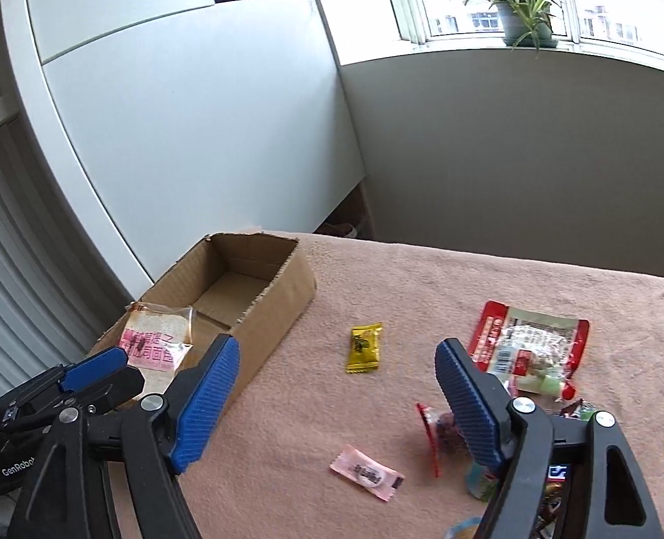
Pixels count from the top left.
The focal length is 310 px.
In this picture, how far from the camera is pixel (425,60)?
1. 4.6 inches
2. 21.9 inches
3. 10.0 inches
2. 21.9 inches

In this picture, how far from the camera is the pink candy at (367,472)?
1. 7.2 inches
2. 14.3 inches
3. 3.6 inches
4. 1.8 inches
1. 7.2 inches

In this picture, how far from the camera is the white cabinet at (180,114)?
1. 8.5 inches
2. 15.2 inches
2. 15.2 inches

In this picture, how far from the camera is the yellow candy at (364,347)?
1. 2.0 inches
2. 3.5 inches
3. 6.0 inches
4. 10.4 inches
4. 10.4 inches

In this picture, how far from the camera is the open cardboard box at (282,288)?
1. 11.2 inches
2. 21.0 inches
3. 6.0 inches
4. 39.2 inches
1. 11.2 inches

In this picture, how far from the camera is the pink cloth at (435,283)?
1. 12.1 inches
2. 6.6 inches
1. 12.1 inches

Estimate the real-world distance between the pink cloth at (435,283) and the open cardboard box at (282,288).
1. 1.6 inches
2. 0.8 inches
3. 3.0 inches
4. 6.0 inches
4. 6.0 inches

